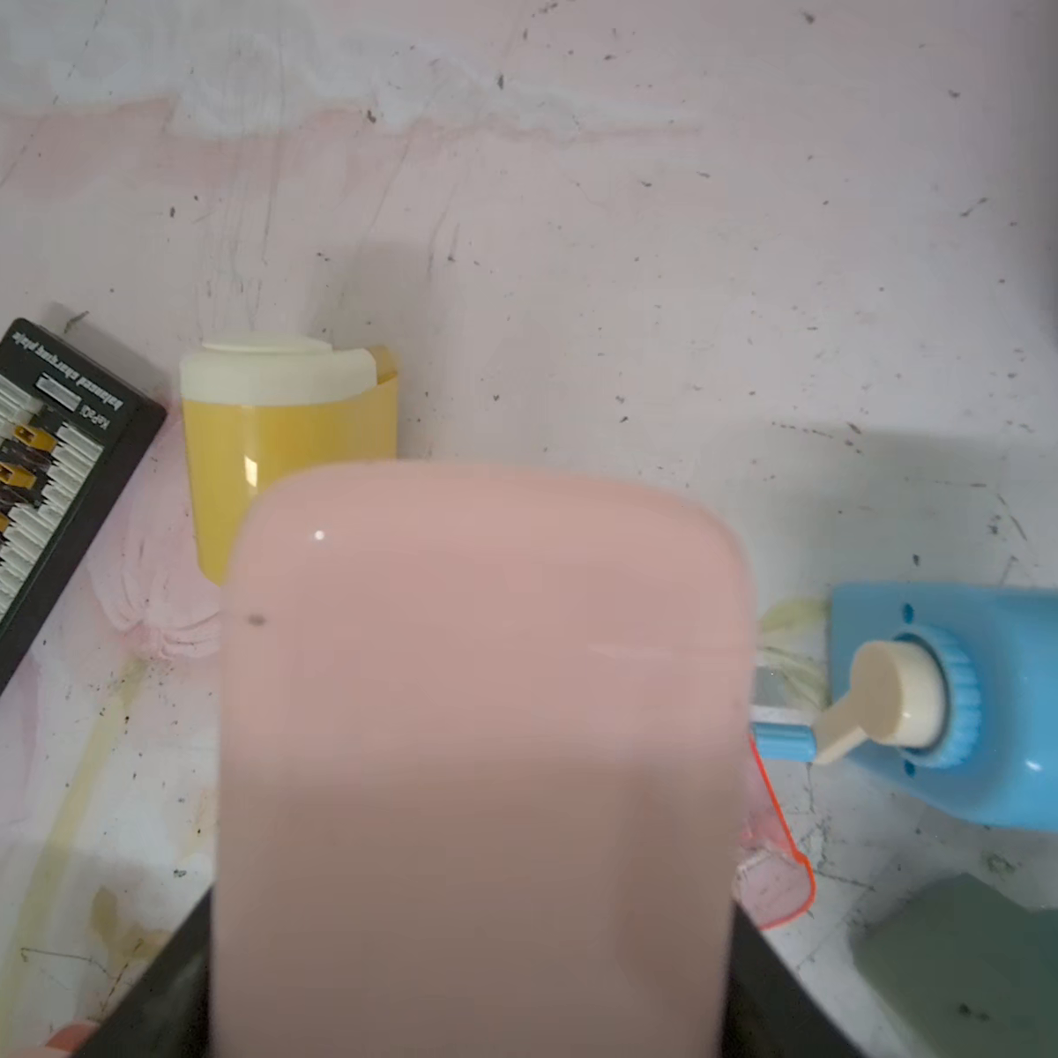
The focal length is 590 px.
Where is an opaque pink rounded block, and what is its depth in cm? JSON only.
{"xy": [488, 637], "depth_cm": 5.3}
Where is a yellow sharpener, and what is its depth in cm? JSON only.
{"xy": [289, 406], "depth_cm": 15.0}
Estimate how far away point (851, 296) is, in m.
0.230
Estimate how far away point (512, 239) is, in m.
0.245
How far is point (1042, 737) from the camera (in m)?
0.132
